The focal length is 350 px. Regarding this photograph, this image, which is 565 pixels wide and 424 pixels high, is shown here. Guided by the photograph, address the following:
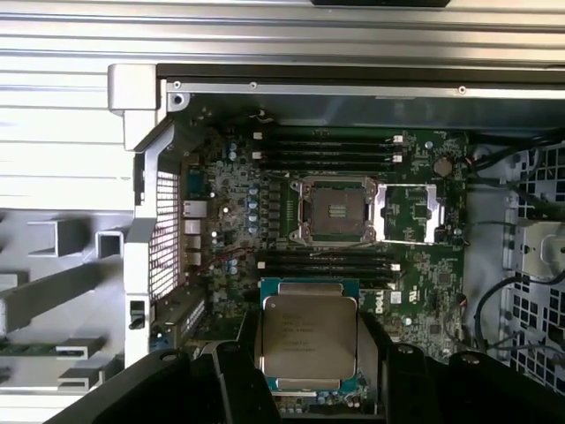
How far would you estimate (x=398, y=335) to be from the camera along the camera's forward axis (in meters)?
0.388

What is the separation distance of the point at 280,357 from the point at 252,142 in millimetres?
259

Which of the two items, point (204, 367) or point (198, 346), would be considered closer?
point (204, 367)

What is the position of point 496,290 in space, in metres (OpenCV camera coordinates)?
(0.239, 0.083, 0.386)

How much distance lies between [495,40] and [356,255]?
0.953 feet

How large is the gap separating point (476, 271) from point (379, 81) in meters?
0.279

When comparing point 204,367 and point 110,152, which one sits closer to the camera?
point 204,367

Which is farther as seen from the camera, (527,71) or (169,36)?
(169,36)

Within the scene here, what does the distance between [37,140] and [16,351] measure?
24.1 cm

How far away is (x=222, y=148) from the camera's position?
14.86 inches

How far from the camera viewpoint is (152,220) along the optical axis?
9.68 inches

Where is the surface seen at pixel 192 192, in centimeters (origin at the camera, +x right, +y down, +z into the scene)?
(-9.8, -2.6, 37.4)

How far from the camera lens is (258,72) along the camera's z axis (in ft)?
0.747

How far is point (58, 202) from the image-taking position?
15.80 inches

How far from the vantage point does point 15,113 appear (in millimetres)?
396

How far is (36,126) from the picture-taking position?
39.7 cm

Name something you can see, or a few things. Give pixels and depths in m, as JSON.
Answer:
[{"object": "cpu", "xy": [309, 341], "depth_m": 0.158}, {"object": "open socket", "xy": [336, 210], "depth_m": 0.379}]

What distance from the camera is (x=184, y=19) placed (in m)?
0.389
